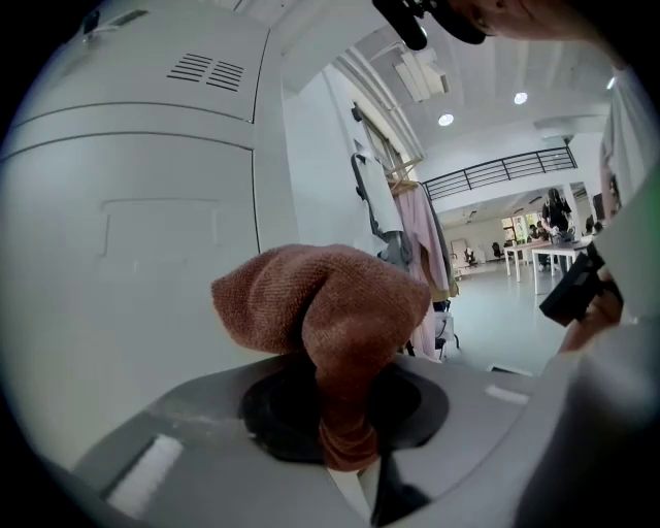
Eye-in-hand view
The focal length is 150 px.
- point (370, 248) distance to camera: 0.548 m
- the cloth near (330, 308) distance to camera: 0.061 m
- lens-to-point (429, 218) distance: 0.628 m
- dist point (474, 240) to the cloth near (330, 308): 7.025 m
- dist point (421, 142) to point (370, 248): 5.659 m
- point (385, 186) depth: 0.684 m
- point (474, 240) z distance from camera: 4.600 m
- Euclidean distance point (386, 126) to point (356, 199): 4.244 m
